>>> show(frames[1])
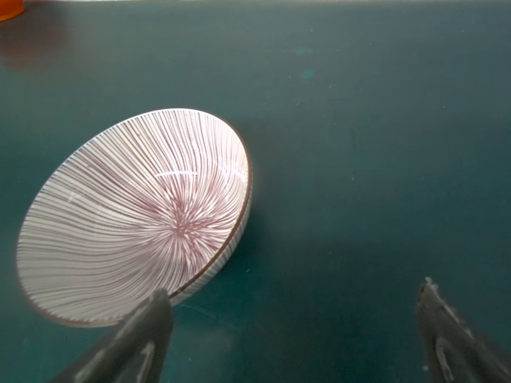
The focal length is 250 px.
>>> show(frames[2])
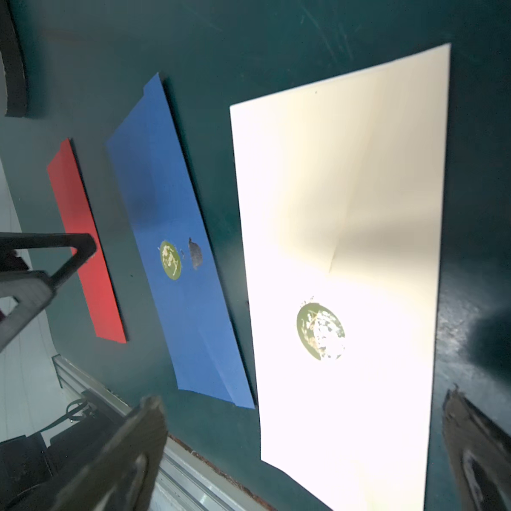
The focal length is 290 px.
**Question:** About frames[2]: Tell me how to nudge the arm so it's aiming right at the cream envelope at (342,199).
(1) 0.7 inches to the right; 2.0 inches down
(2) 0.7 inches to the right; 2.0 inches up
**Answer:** (2)

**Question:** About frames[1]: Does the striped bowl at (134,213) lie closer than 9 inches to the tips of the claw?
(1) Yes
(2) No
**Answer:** (1)

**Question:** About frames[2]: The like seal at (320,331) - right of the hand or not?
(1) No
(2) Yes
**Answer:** (2)

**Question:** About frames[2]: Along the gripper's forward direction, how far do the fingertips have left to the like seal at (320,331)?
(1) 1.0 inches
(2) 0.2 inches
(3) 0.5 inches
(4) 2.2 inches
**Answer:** (4)

